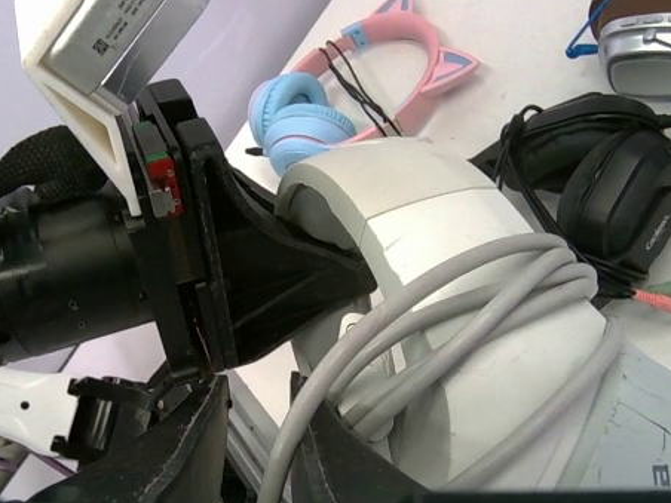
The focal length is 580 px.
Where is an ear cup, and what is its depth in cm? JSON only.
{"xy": [290, 88], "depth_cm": 57.4}
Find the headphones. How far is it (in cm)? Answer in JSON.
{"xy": [293, 117], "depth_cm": 53.9}
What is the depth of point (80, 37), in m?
0.14
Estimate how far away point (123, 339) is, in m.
0.74
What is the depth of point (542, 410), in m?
0.13
